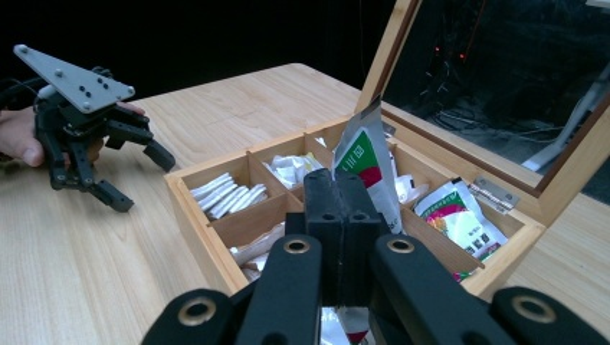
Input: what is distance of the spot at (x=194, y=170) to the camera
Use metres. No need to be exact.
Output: 0.28 metres
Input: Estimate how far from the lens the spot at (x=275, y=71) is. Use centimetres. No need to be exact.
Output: 69 centimetres
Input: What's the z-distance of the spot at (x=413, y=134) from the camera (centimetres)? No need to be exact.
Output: 33 centimetres
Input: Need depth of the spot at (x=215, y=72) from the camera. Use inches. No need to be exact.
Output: 50 inches
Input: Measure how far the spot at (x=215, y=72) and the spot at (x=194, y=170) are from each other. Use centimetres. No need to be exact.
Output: 110 centimetres
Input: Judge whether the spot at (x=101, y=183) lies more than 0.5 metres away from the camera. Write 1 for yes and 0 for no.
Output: 0
